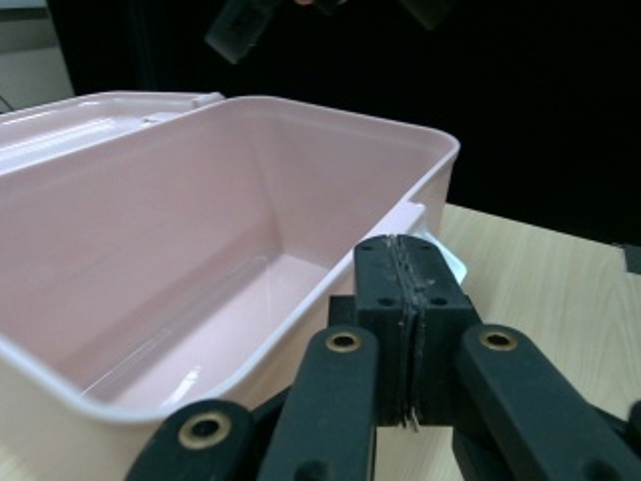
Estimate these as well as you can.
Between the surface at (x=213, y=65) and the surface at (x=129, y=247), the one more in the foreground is the surface at (x=129, y=247).
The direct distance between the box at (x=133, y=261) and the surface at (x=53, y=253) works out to 48 mm.
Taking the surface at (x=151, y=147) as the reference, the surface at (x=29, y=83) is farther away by 1181 mm.
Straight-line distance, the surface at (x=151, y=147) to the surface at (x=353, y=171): 123 mm.
